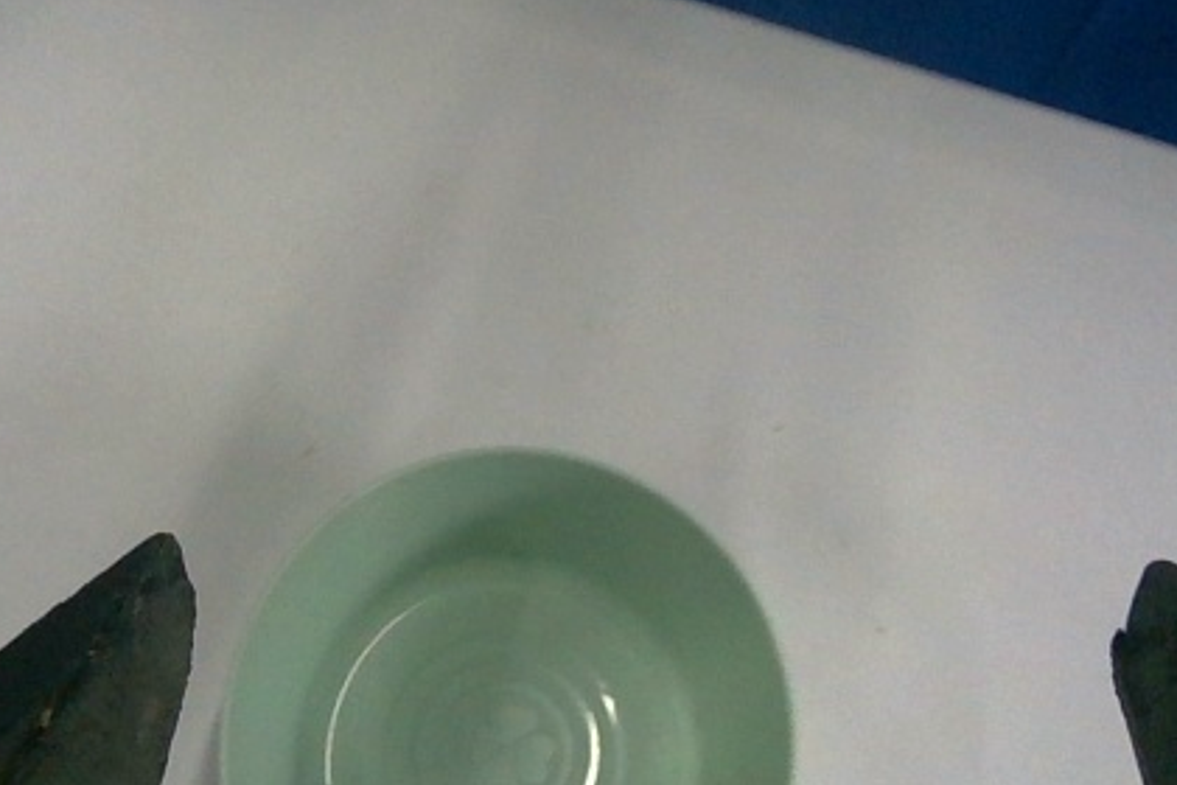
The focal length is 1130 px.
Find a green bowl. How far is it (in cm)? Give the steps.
Position in the image: (511, 735)
Endpoints: (225, 713), (788, 713)
Size in the image = 788 − 225 = 563 px
Physical size ≈ 12.4 cm
Distance from the camera = focal length × physical size / size in the image = 1130 × 12.4 / 563 = 24.9 cm
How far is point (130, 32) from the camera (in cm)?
37.6
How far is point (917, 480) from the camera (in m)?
0.323
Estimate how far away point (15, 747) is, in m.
0.073
